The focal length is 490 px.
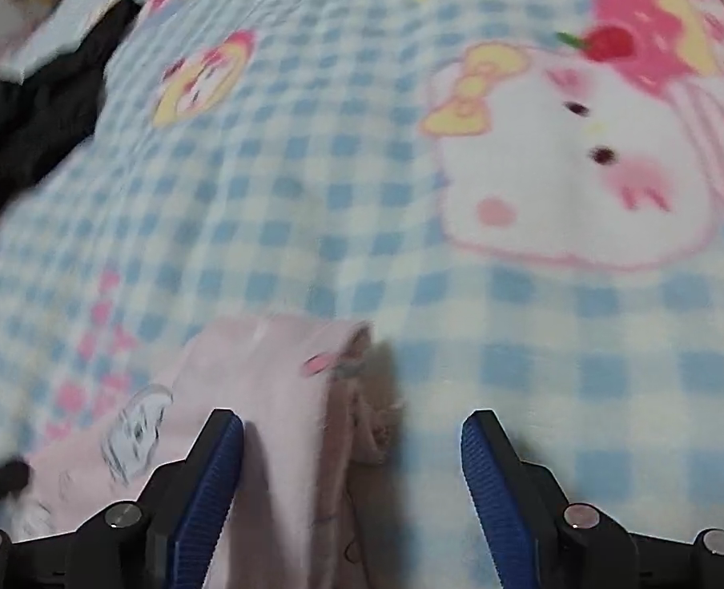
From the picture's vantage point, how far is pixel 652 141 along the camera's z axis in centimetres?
16.9

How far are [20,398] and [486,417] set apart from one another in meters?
0.265

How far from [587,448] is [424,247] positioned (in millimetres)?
98

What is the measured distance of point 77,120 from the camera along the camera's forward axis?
0.391m

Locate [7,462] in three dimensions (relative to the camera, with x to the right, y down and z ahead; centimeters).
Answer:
(-17.8, 8.5, 19.0)

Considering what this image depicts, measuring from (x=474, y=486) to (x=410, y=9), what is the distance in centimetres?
30.0

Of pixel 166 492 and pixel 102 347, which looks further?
pixel 102 347

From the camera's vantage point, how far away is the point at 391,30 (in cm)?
28.7

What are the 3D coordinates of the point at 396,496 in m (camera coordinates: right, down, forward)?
(0.010, 0.058, 0.132)

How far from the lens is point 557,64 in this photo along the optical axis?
21.9cm

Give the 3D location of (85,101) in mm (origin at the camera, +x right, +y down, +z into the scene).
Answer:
(-277, -195, 412)

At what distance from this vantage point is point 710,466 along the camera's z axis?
97mm

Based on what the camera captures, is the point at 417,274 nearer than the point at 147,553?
No

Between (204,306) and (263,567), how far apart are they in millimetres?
140

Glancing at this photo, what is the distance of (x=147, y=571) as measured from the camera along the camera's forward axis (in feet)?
0.214

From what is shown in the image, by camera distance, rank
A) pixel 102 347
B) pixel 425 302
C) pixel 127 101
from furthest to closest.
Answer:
1. pixel 127 101
2. pixel 102 347
3. pixel 425 302

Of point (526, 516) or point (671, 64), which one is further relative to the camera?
point (671, 64)

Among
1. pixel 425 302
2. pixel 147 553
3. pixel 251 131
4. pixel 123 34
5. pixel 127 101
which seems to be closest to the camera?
pixel 147 553

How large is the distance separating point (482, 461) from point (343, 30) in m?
0.305

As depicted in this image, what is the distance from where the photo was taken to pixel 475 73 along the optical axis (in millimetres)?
234

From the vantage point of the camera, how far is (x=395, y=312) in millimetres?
173

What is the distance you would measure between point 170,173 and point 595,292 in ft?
0.806

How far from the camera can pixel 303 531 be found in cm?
10.6
